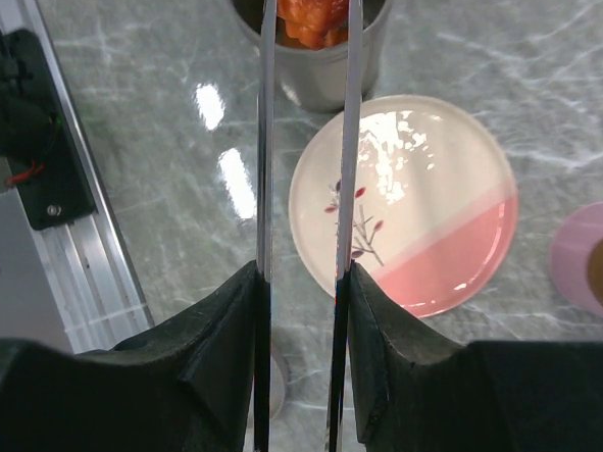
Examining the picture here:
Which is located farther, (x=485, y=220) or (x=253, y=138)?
(x=253, y=138)

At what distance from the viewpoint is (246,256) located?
407mm

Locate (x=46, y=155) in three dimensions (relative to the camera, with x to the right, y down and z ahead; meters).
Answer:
(-0.259, -0.071, 0.413)

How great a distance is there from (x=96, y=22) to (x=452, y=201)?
400mm

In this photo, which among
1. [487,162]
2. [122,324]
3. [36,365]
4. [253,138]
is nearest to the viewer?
[36,365]

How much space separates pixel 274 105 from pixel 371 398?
35.4cm

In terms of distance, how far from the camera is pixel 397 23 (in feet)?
1.23

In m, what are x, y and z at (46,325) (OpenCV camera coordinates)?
(-0.273, 0.107, 0.438)

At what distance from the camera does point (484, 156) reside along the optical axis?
363mm

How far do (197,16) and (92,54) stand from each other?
0.12 m

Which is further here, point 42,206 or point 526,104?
point 42,206

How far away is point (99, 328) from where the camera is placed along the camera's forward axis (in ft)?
1.41

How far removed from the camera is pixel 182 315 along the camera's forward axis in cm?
9.5

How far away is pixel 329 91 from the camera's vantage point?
1.018ft

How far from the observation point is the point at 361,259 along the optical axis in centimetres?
38.4

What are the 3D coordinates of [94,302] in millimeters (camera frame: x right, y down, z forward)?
(-218, 80, 430)

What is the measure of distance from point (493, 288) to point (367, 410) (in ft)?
1.12

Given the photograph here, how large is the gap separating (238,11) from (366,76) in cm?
13.4

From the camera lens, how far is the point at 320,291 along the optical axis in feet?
1.31

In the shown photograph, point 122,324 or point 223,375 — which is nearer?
point 223,375

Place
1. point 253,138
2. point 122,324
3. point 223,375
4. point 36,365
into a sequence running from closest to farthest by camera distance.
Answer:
point 36,365 → point 223,375 → point 253,138 → point 122,324

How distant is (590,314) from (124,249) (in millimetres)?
464

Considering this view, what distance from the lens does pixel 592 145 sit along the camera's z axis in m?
0.36
